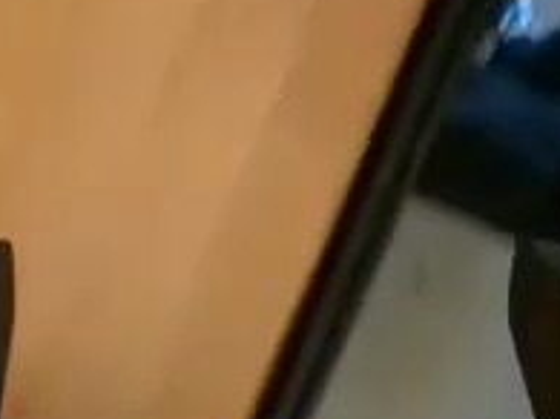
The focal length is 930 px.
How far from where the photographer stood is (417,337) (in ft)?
4.88

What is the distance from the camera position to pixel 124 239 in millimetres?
364

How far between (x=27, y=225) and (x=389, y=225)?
0.519ft

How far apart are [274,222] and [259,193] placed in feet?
0.05

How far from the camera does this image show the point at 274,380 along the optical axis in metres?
0.41

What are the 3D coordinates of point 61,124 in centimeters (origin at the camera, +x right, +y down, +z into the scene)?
(-8.2, -3.2, 34.1)

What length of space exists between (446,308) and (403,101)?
1133mm

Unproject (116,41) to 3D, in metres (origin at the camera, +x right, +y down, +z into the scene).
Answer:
(-0.062, -0.063, 0.341)

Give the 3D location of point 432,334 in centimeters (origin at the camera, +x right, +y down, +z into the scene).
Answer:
(22.8, 18.9, 149.8)

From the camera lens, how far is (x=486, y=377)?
1.57m

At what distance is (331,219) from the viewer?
15.86 inches

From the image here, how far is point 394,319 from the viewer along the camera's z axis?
1.46 meters

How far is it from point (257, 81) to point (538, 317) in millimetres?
276

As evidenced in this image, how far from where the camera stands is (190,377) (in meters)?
0.39

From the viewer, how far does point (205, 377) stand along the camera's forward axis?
396 millimetres

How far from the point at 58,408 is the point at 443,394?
1.24m

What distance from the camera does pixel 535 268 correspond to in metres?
0.10
